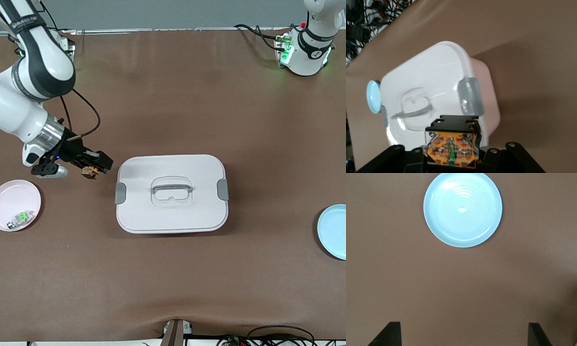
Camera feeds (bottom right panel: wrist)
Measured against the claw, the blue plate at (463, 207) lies left.
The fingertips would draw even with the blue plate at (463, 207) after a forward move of 36.7cm.
